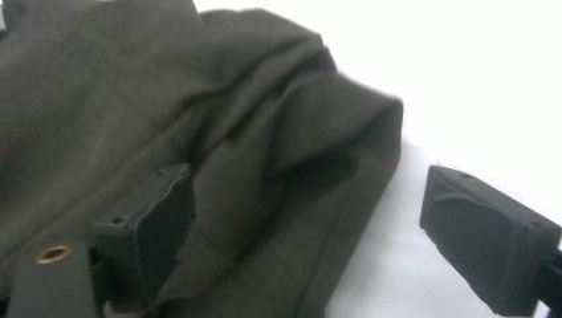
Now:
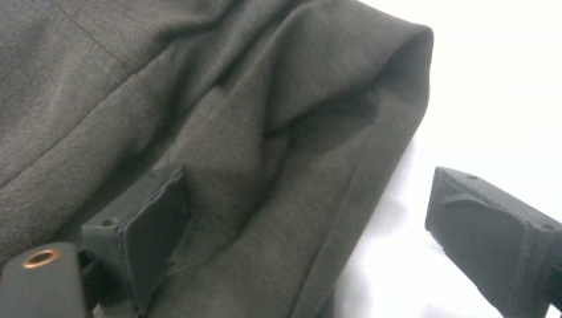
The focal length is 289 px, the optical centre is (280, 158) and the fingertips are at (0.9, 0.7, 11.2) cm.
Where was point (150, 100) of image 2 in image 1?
[174, 153]
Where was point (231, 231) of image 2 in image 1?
[230, 263]
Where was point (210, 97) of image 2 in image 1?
[220, 150]
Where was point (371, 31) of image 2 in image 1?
[353, 102]
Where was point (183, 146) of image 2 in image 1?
[197, 189]
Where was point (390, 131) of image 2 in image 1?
[368, 182]
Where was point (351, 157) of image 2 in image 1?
[338, 203]
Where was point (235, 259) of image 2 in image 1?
[239, 288]
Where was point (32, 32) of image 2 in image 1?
[79, 95]
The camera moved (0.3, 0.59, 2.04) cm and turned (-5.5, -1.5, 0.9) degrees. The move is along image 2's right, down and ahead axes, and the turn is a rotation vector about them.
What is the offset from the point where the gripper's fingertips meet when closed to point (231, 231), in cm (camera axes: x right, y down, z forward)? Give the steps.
In image 1: (230, 263)
Lens distortion: small
Corrected for the turn = (230, 263) rotated by (5.5, 1.5, -0.9) degrees = (240, 233)
Disparity in x = 240 - 231 = 9 px, too small to triangulate
Depth ~ 11.1 cm
Right of the camera = (x - centre x) * depth / focal length = (231 - 280) * 11.1 / 289 = -1.9 cm
Down from the camera = (y - centre y) * depth / focal length = (231 - 158) * 11.1 / 289 = 2.8 cm
From the fingertips = (right, down, depth) - fingertips = (-1.9, 2.8, 11.1) - (0.9, 0.7, 11.2) = (-2.8, 2.1, -0.1) cm
Would closing now pinch that exact spot? no
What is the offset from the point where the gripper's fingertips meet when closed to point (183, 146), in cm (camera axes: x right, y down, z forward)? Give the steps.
In image 1: (197, 189)
Lens distortion: small
Corrected for the turn = (197, 189) rotated by (5.5, 1.5, -0.9) degrees = (206, 162)
Disparity in x = 206 - 183 = 23 px
Pixels from centre = 206 - 280 = -74 px
Depth = (focal length * move right - pixels from centre * move ahead) / disparity = (289 * 0.3 - (-74) * 2.04) / 23 = (86.7 - (-150.96)) / 23 = 237.66 / 23 = 10.3 cm
Right of the camera = (x - centre x) * depth / focal length = (183 - 280) * 10.3 / 289 = -3.5 cm
Down from the camera = (y - centre y) * depth / focal length = (146 - 158) * 10.3 / 289 = -0.4 cm
From the fingertips = (right, down, depth) - fingertips = (-3.5, -0.4, 10.3) - (0.9, 0.7, 11.2) = (-4.4, -1.1, -0.9) cm
Would closing now pinch that exact spot? maybe
